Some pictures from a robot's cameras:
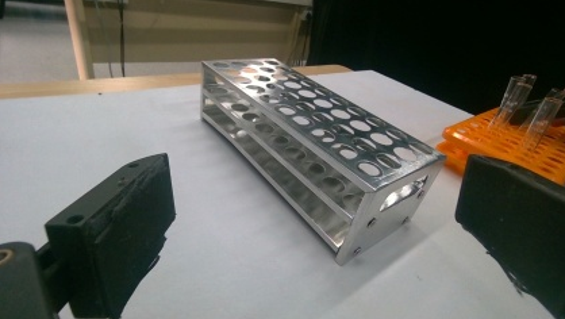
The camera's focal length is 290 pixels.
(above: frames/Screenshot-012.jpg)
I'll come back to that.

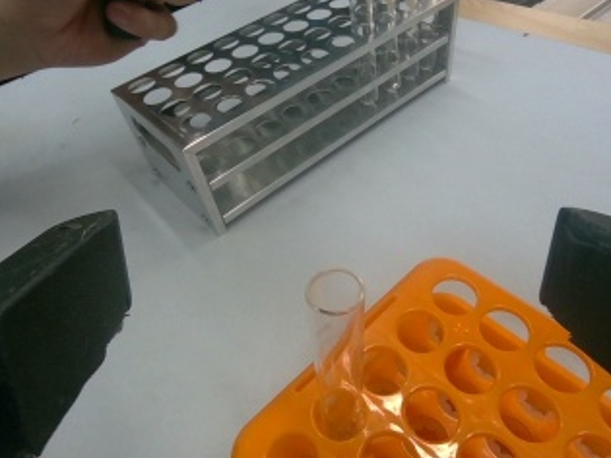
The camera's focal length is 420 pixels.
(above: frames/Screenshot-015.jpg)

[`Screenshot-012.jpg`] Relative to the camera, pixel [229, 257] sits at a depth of 20.5 centimetres.
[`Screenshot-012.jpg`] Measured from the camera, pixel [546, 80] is 88.2 centimetres away.
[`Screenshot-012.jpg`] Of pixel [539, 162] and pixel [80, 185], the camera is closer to pixel [80, 185].
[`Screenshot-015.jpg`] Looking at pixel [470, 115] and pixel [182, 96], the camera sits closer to pixel [182, 96].
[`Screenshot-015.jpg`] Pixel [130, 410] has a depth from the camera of 20.9 centimetres.
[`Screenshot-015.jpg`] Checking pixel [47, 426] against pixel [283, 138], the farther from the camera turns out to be pixel [283, 138].
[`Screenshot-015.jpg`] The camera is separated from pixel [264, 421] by 14.9 centimetres.
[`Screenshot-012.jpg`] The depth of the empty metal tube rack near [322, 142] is 21.4 centimetres.
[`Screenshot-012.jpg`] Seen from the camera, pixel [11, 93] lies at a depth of 36.0 centimetres.
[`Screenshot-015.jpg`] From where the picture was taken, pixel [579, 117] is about 31.2 centimetres away.
